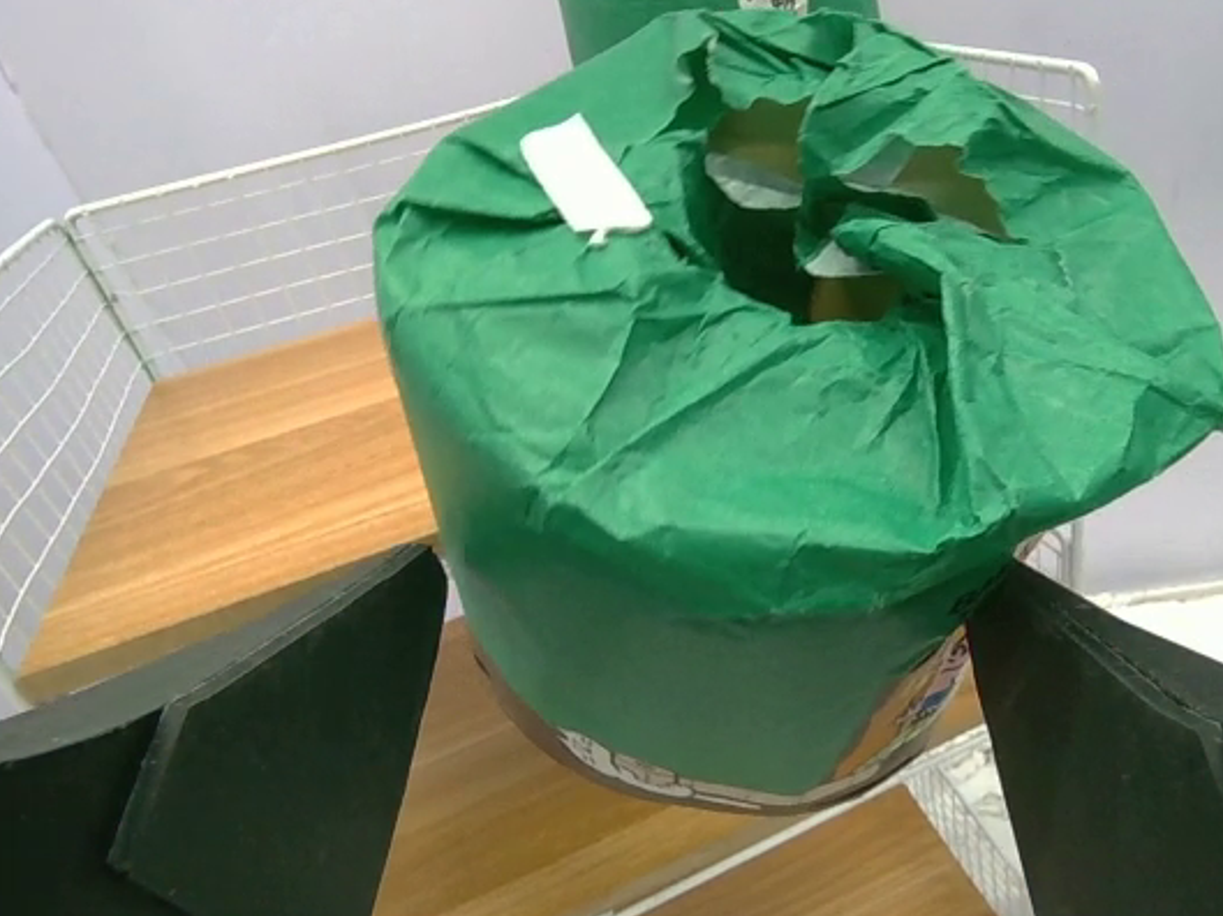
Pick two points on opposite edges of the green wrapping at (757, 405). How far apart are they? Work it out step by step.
Real size ≈ 10.4 cm
Edges: (453, 572), (1143, 195)
Size in the image = √((1143 - 453)² + (572 - 195)²) = 786 px
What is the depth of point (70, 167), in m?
0.55
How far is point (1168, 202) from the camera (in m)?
0.56
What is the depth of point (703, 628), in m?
0.10
